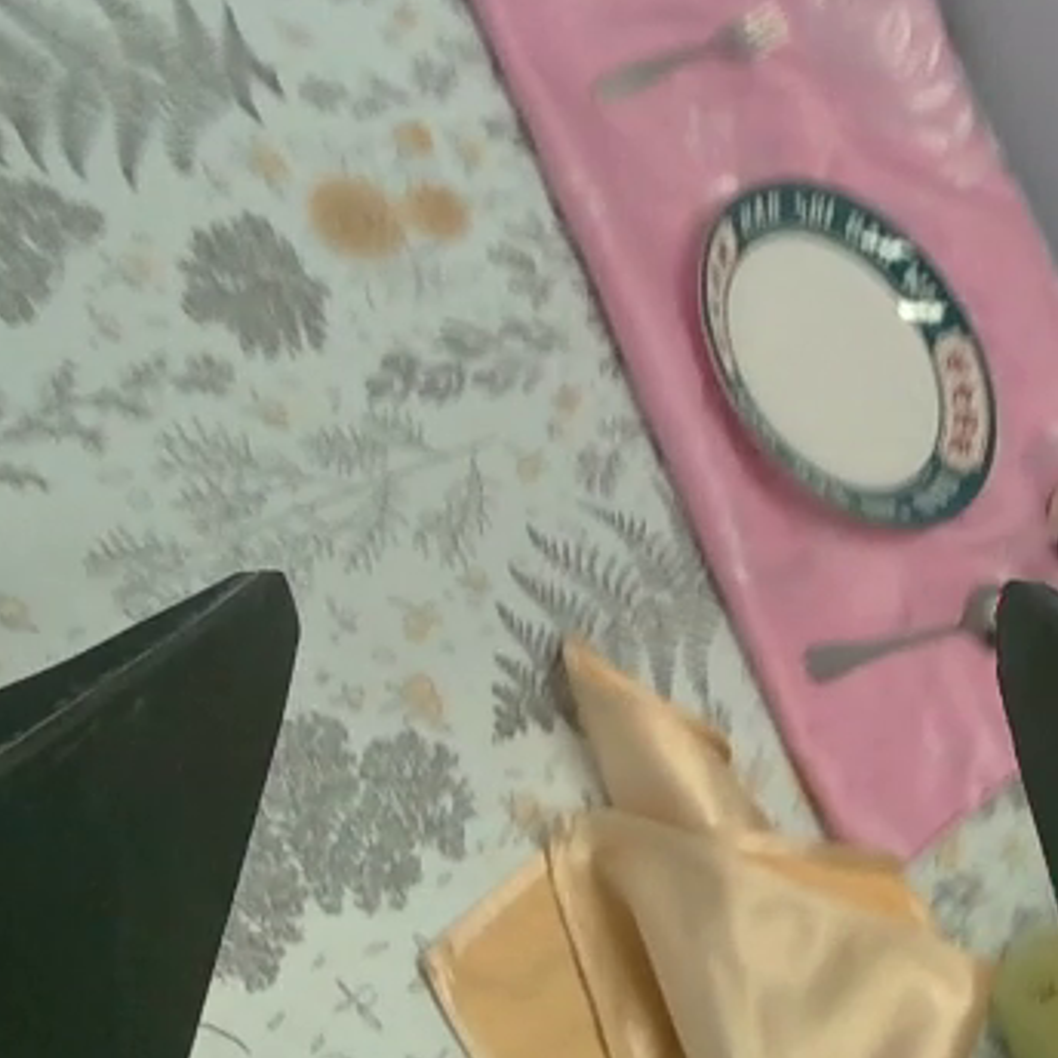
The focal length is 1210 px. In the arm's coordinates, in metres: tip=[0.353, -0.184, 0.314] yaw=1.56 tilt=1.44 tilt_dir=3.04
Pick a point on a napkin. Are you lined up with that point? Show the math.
Napkin: at (699, 1001)
Where the gripper would land if lowered vertically: (100, 926)
Gap right in the picture: about 0.198 m
Gap up in the picture: about -0.009 m
Picture right, in the arm's axes = (cos(yaw), sin(yaw)) = (cos(1.56), sin(1.56)) = (0.011, 1.000)
Picture up, in the arm's axes = (-sin(yaw), cos(yaw)) = (-1.000, 0.011)
Move = gap right * picture right + gap up * picture up = 0.198 * (0.011, 1.000) + (-0.009) * (-1.000, 0.011) = (0.011, 0.198) m
Target = tip + move = (0.353, -0.184) + (0.011, 0.198) = (0.364, 0.014) m
Length of the move = sqrt(0.011^2 + 0.198^2) = 0.198 m
Lined up (within 0.02 m)? 0.198 >= 0.02, so no
